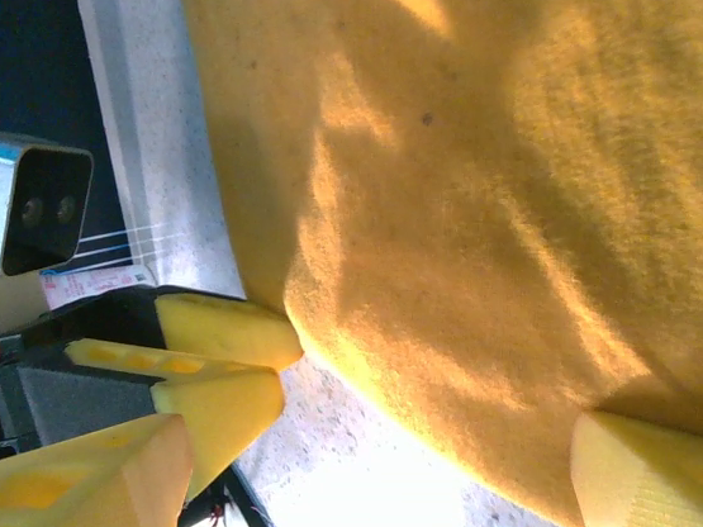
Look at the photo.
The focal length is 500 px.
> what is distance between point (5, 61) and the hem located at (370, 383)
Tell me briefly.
Straight line: 57.8 centimetres.
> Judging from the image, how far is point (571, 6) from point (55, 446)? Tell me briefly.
About 10.7 centimetres, straight-line.
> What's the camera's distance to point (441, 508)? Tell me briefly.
Maybe 15.4 centimetres.
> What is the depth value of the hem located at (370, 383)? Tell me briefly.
That's 14.2 centimetres.
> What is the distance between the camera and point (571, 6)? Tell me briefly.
That's 7.6 centimetres.
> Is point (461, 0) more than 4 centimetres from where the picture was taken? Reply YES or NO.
YES
